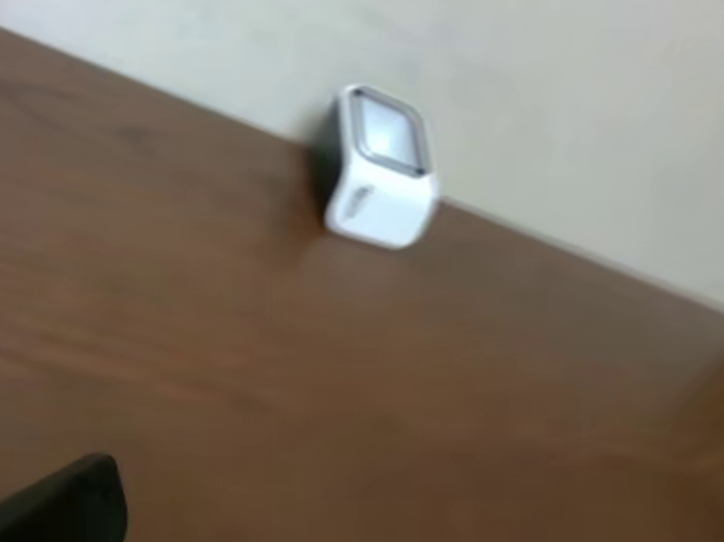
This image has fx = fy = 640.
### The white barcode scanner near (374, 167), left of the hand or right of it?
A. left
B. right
A

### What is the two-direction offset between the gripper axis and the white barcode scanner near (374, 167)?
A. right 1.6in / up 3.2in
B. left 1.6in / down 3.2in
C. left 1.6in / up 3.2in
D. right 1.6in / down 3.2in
B

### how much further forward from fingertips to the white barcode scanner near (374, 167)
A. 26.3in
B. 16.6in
B

